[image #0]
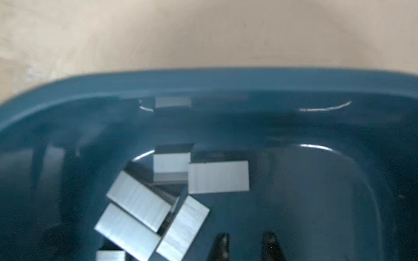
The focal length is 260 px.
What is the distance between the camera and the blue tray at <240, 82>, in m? 0.062 meters
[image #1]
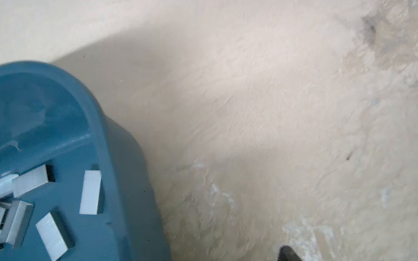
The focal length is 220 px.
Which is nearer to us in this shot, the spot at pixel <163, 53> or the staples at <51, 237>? The staples at <51, 237>
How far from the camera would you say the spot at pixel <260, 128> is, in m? 0.143 meters
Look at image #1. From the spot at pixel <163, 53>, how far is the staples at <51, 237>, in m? 0.136 meters
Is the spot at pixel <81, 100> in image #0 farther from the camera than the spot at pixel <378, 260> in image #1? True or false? False
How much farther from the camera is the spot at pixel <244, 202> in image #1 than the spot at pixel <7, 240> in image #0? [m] 0.037 meters
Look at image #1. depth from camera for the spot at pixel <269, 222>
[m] 0.128 meters
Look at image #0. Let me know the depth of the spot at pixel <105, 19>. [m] 0.138 meters
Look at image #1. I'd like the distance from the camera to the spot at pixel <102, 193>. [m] 0.140 meters
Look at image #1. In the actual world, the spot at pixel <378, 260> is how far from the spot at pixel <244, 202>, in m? 0.076 meters
